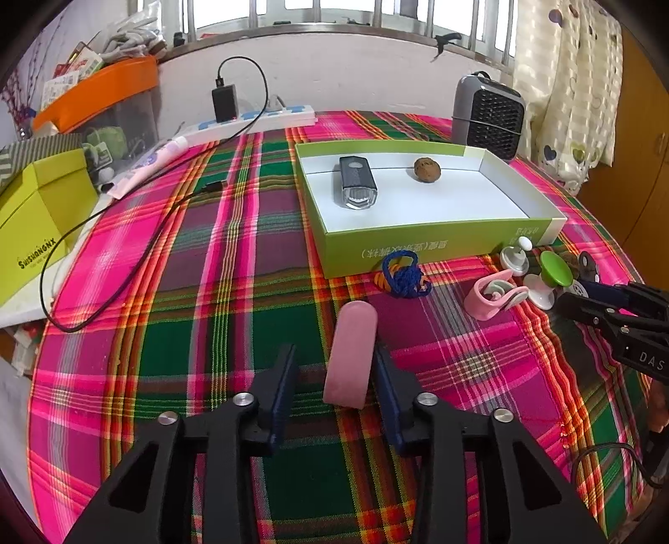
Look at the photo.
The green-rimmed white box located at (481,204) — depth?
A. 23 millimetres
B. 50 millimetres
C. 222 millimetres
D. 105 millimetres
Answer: C
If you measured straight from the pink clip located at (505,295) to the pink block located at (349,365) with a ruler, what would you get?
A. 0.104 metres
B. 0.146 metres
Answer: A
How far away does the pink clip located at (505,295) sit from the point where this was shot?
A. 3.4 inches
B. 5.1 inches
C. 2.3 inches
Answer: B
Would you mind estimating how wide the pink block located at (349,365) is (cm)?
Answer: 1.7 centimetres
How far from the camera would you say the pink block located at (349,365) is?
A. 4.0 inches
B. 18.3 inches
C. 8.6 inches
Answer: A
